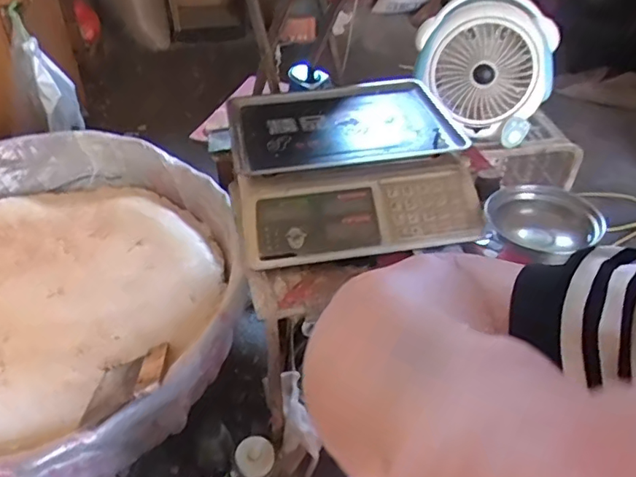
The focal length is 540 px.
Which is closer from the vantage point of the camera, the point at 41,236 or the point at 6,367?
the point at 6,367

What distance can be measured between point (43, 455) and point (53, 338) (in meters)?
0.288

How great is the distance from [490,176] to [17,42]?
1.361 meters

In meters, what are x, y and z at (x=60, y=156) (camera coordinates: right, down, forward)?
(-0.574, -0.183, 1.203)

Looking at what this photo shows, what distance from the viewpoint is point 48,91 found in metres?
1.553

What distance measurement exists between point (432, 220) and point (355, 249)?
0.114m

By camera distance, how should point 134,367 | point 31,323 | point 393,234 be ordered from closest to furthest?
point 393,234 → point 134,367 → point 31,323

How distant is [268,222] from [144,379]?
27.3 centimetres

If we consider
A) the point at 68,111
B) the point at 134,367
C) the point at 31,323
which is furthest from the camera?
the point at 68,111

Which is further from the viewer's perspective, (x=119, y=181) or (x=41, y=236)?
(x=119, y=181)

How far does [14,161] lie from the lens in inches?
46.54

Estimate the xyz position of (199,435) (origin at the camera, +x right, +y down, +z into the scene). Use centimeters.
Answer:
(-20.7, 34.4, 93.9)

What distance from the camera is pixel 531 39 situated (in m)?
1.077

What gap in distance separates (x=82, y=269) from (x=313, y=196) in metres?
0.536

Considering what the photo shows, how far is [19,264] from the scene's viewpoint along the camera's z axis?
102.8 cm

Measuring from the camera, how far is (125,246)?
1053 millimetres

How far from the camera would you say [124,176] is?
1.204m

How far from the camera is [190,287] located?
987mm

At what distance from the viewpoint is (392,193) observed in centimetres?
74.0

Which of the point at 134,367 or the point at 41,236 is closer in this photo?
the point at 134,367

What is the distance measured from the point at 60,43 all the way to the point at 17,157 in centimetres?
70.0

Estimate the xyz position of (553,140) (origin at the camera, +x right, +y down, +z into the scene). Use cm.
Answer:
(48.6, -20.2, 110.9)

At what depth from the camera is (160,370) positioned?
73.4cm
